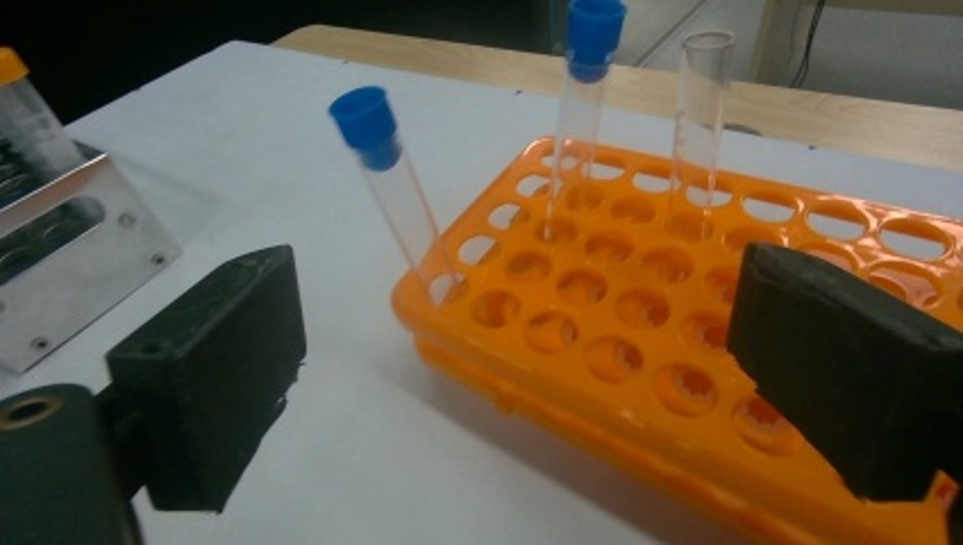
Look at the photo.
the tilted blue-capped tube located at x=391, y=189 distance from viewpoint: 150 mm
